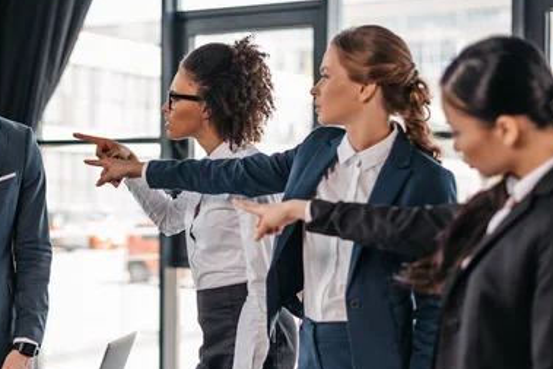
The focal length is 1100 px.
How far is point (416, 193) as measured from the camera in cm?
218

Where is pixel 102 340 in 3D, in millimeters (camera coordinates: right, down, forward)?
(-1002, 901, 6269)

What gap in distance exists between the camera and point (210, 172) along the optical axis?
2619 millimetres

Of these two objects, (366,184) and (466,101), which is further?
(366,184)

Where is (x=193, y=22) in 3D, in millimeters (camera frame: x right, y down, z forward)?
(-448, -871, 5924)

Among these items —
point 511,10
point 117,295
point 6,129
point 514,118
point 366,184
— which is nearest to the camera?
point 514,118

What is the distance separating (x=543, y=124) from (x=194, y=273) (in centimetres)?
147

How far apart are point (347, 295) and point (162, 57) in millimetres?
3938

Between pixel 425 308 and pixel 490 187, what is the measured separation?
0.54m

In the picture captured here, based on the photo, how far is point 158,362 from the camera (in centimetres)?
598

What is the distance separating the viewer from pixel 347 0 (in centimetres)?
554

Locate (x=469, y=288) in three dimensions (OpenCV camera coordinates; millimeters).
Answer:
(269, 145, 1549)

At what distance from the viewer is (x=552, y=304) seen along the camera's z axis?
142 cm

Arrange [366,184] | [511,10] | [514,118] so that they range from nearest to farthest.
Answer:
[514,118], [366,184], [511,10]

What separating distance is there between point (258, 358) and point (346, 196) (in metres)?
0.51

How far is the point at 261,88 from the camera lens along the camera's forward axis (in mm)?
2885

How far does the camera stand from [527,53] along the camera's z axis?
1548 millimetres

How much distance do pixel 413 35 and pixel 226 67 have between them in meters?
2.70

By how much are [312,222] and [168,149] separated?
13.0 feet

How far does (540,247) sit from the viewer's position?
4.77ft

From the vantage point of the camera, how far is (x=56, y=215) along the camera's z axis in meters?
6.38

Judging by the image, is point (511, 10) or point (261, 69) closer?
point (261, 69)

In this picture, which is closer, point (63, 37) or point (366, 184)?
point (366, 184)
